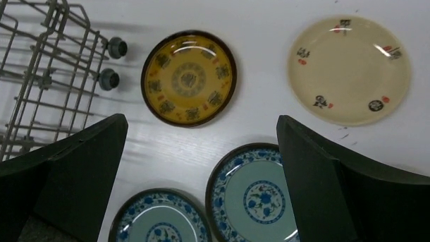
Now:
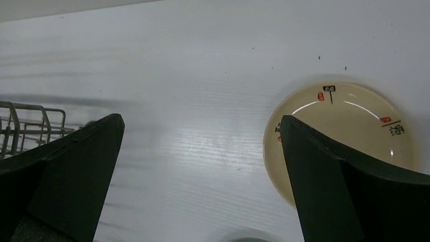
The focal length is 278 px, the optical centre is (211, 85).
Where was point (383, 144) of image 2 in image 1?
[384, 67]
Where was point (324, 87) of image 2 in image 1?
[341, 21]
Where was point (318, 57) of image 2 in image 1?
[335, 1]
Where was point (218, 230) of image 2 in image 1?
[236, 138]
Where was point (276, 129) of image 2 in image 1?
[298, 53]
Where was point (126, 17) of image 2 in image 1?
out of view
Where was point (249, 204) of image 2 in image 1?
[267, 115]
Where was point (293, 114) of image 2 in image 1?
[312, 42]
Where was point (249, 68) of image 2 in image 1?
[275, 5]
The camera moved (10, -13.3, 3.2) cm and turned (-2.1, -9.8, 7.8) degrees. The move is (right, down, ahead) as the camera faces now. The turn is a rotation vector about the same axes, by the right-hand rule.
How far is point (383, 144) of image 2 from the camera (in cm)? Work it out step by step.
Same point in image 1: (384, 67)
Lens distortion: small
Without the rotation = (384, 67) rotated by (2.1, 9.8, -7.8) degrees = (454, 23)
Parallax in y = 23 - 144 = -121 px
Pixels from centre = 23 - 85 = -62 px
Depth = (focal length * move down - pixels from centre * move ahead) / parallax = (278 * (-13.3) - (-62) * 3.2) / (-121) = (-3697.4 - (-198.4)) / (-121) = -3499 / (-121) = 28.9 cm
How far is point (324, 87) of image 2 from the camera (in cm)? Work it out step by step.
Same point in image 1: (341, 21)
Lens distortion: small
Without the rotation = (341, 21) rotated by (2.1, 9.8, -7.8) degrees = (394, -19)
Parallax in y = -19 - 87 = -106 px
Pixels from centre = -19 - 85 = -104 px
Depth = (focal length * move down - pixels from centre * move ahead) / parallax = (278 * (-13.3) - (-104) * 3.2) / (-106) = (-3697.4 - (-332.8)) / (-106) = -3364.6 / (-106) = 31.7 cm
